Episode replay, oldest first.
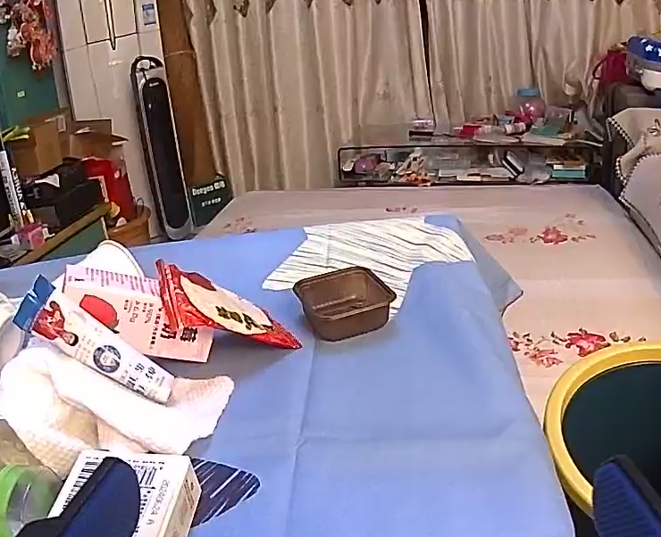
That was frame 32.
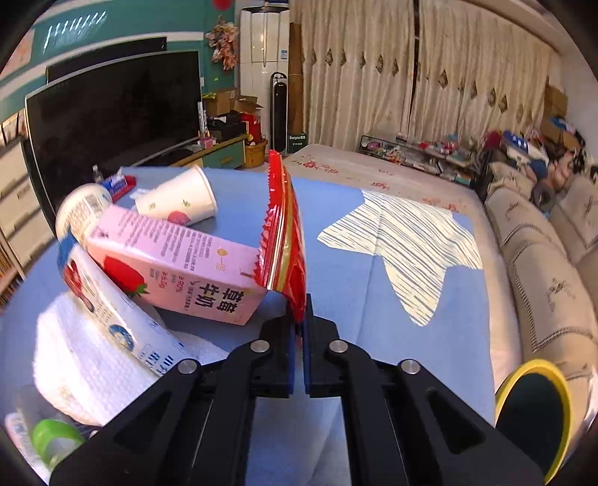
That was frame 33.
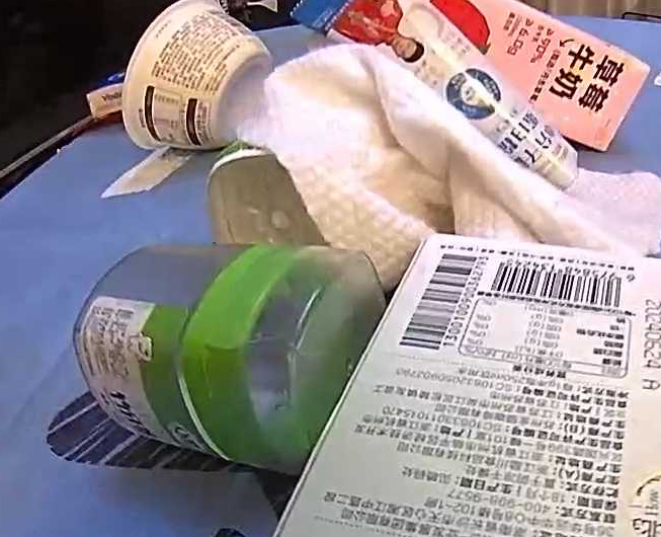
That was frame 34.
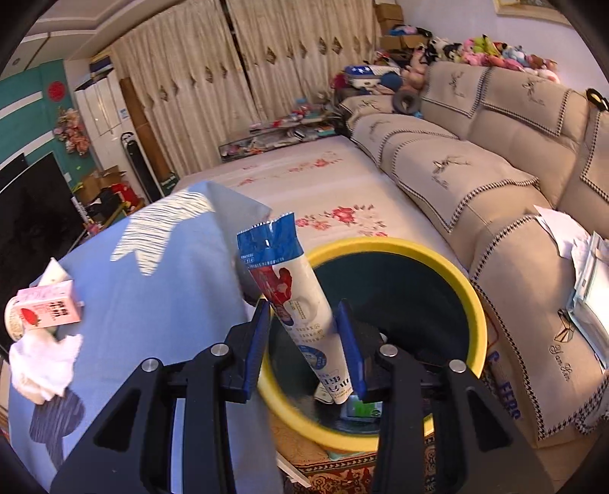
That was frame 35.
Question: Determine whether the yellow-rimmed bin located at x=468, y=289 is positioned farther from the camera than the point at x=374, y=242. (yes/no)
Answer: No.

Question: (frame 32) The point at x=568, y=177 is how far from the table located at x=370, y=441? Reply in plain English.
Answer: Around 2.36 meters, point to point.

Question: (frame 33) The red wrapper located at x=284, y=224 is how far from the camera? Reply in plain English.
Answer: The depth is 0.09 meters.

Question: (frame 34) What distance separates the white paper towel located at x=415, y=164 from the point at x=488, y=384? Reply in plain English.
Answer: That's roughly 0.09 meters.

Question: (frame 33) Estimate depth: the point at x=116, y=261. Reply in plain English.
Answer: It's about 0.10 meters away.

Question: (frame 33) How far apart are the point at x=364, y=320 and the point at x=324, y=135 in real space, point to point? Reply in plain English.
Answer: Roughly 2.68 meters in a straight line.

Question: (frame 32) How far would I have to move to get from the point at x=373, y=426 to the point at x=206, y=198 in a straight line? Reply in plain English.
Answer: Looks like 2.63 meters.

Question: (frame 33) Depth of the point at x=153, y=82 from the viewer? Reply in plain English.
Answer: 1.12 meters.

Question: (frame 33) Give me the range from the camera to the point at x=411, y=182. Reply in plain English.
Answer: The depth is 1.65 meters.

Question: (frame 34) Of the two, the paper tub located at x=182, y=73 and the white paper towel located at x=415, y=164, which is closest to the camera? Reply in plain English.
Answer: The white paper towel is closer.

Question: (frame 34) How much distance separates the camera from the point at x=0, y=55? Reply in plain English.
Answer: Looks like 1.49 meters.

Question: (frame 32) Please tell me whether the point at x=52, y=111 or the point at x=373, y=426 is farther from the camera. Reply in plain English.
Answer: The point at x=52, y=111, by depth.

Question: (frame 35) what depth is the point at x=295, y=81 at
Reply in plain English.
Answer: Depth: 2.11 meters.

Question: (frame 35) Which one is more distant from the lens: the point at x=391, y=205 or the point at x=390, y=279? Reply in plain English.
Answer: I'd go with the point at x=391, y=205.

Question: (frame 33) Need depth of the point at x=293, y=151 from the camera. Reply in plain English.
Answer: Depth: 2.39 meters.

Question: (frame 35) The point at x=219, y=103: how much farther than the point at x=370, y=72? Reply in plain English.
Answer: Depth difference is 0.62 meters.

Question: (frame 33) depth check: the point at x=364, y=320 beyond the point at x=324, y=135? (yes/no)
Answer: No.

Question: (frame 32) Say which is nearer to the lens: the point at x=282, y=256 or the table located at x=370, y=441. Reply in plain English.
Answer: The table located at x=370, y=441 is closer to the camera.

